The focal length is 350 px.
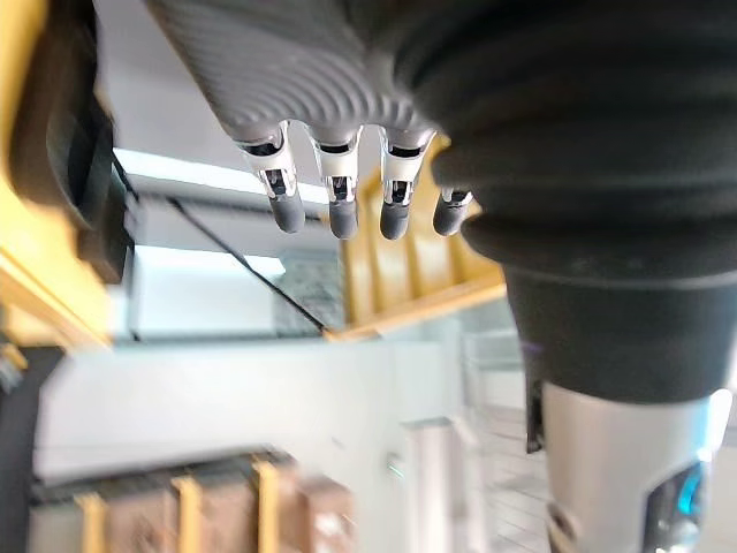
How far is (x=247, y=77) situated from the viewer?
0.082 metres

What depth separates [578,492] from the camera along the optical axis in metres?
0.066

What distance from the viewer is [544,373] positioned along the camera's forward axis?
2.67 inches

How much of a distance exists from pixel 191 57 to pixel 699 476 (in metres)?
0.127

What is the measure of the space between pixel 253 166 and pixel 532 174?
0.378 ft

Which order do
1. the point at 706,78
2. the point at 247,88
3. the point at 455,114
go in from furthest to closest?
the point at 247,88
the point at 455,114
the point at 706,78

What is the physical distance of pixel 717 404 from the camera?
0.185 ft

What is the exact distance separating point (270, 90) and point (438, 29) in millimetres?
50

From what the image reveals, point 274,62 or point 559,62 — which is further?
point 274,62

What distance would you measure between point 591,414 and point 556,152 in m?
0.045

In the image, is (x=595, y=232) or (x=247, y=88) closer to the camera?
(x=595, y=232)

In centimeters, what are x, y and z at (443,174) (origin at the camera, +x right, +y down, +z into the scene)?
(1.4, -2.3, 7.2)

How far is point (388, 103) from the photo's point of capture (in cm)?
9.0

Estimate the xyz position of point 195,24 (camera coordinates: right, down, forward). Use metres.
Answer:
(-0.034, -0.049, 0.064)

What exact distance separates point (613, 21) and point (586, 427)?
2.44 inches

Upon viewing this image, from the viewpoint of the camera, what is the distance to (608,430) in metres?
0.061

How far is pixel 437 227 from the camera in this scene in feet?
0.591

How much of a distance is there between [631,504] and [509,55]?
0.077 metres

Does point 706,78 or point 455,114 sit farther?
point 455,114

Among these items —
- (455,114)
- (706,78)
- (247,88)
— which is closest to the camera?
(706,78)

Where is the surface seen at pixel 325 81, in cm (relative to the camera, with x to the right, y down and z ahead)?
(-1.2, -4.9, 8.2)

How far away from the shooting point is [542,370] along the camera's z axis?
0.223 feet

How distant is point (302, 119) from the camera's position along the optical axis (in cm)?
10.2
